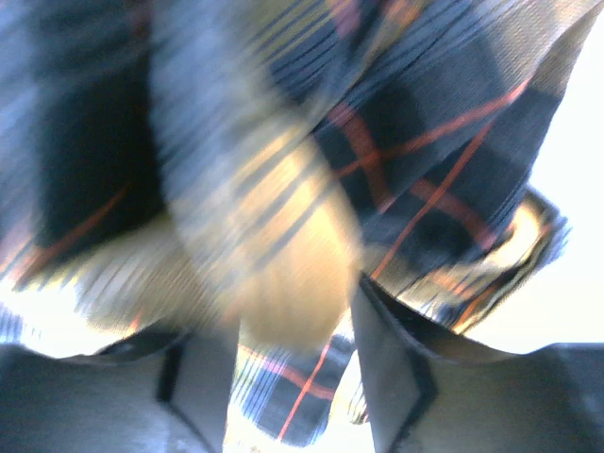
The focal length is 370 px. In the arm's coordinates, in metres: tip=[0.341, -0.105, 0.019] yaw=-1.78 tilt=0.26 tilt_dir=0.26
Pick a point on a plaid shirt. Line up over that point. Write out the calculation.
Plaid shirt: pixel (451, 202)
Going straight down, the gripper lands at: (296, 273)
Error right in the image: about 0.053 m
Error up in the image: about 0.037 m
Image right, in the arm's axes = (cos(yaw), sin(yaw)) = (cos(-1.78), sin(-1.78)) = (-0.208, -0.978)
Image up, in the arm's axes = (-sin(yaw), cos(yaw)) = (0.978, -0.208)
Move = error right * image right + error up * image up = 0.053 * (-0.208, -0.978) + 0.037 * (0.978, -0.208) = (0.025, -0.060) m
New position = tip + move = (0.341, -0.105) + (0.025, -0.060) = (0.366, -0.165) m
Length of the move = sqrt(0.025^2 + (-0.060)^2) = 0.065 m
Lined up already (within 0.02 m)? 0.065 >= 0.02, so no
